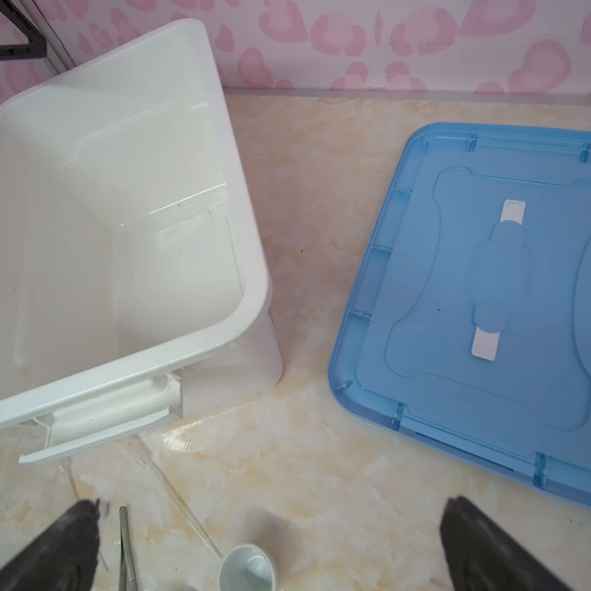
<question>Suppose the image is mirrored top-to-bottom; is the dropper then positioned lower in it than the lid? Format: JSON</question>
<answer>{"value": "no"}</answer>
<question>A list of the two items meant to run from right to left was accidentally written left to right. Which item heads that mistaken list, the lid or the dropper? Format: JSON</question>
<answer>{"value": "the dropper"}</answer>
<question>With sorted(objs, key=lambda o: -o.x), would the lid appear before or after a detection at the image's centre column? Format: JSON</question>
<answer>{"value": "before"}</answer>
<question>Using screen coordinates where y increases downward, is the dy needed to move a cursor from the lid to the dropper positive or negative? Format: JSON</question>
<answer>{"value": "positive"}</answer>
<question>To approach the dropper from its side facing toward the gripper, should you come in from the left or right, in the camera's view? Format: JSON</question>
<answer>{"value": "right"}</answer>
